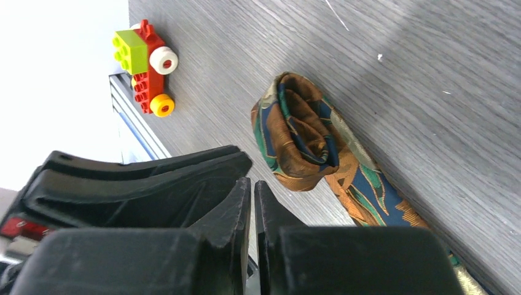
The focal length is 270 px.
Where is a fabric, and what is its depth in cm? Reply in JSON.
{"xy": [309, 147], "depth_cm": 15.5}
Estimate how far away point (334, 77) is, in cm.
16.3
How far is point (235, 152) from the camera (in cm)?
19.4
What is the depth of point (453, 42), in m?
0.116
